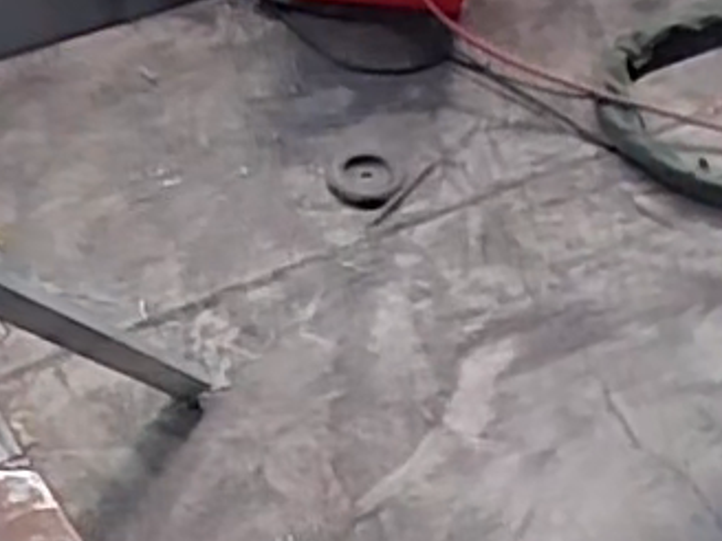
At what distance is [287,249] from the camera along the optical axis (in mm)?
1501

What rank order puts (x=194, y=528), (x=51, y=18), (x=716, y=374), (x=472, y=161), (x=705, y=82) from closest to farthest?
(x=51, y=18), (x=194, y=528), (x=716, y=374), (x=472, y=161), (x=705, y=82)

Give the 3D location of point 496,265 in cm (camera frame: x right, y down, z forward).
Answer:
(15.7, -0.7, 150.8)

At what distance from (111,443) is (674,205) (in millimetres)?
754

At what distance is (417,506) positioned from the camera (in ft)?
4.226

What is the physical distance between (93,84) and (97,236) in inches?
9.46

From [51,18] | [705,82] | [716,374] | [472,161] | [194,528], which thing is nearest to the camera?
[51,18]

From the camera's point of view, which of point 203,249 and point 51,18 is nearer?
point 51,18

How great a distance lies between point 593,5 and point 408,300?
2.340ft

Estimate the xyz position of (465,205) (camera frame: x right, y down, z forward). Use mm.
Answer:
(127, -79, 1572)

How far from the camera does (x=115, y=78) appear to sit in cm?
165.5

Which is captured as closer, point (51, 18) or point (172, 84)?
point (51, 18)

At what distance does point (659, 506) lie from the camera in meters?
1.307

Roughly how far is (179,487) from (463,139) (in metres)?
0.609

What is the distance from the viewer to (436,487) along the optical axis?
4.285 feet

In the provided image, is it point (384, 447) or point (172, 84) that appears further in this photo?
point (172, 84)

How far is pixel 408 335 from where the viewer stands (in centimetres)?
143.6

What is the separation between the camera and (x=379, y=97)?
1701 millimetres

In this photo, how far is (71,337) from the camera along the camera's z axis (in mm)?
1180

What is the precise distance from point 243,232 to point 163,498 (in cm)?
36.1

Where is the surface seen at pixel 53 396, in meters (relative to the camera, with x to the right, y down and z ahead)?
(-0.318, 0.130, 1.356)

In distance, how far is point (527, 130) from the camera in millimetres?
1671

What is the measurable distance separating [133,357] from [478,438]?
363 mm
